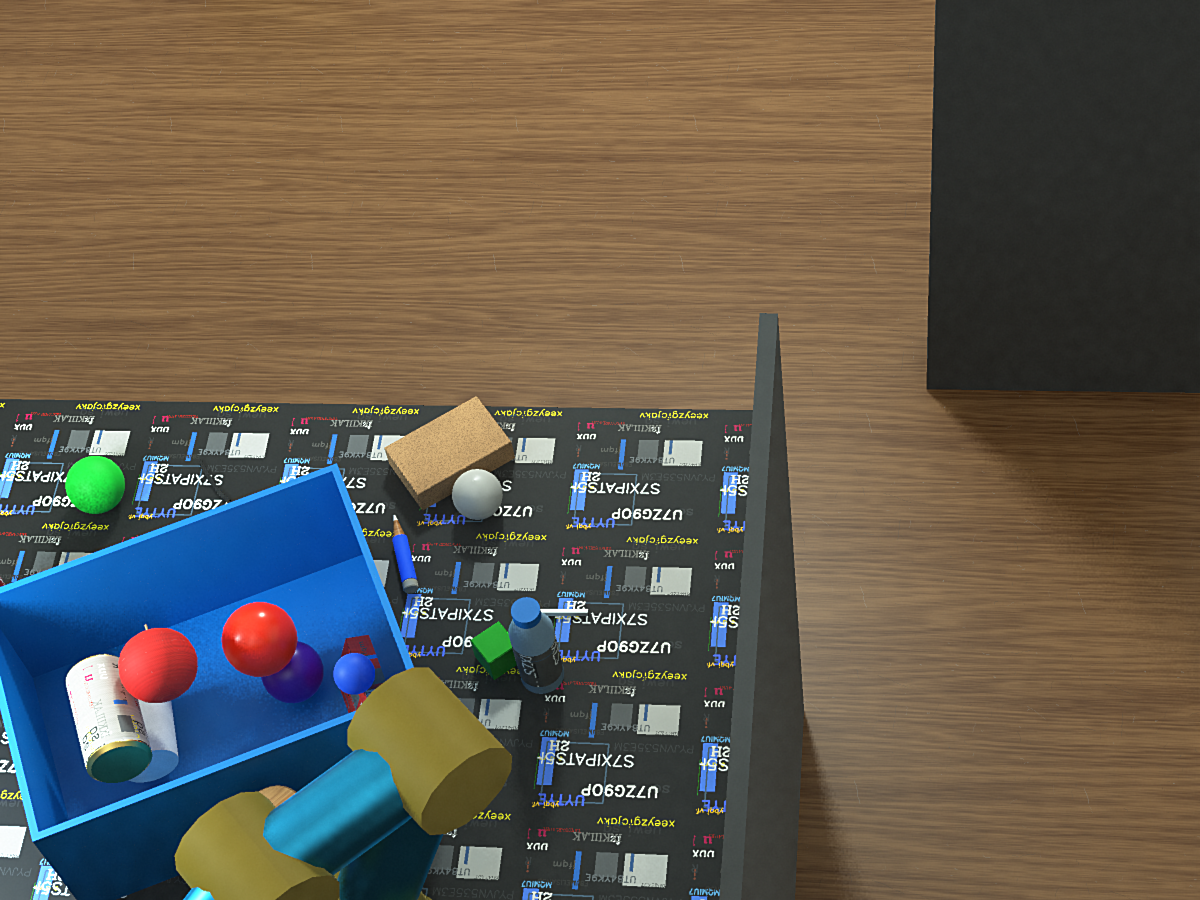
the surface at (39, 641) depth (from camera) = 2.37 m
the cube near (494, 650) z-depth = 2.33 m
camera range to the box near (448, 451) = 2.49 m
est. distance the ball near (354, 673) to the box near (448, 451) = 0.35 m
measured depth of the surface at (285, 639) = 2.27 m
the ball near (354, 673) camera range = 2.24 m
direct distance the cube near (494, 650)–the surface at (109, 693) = 0.40 m
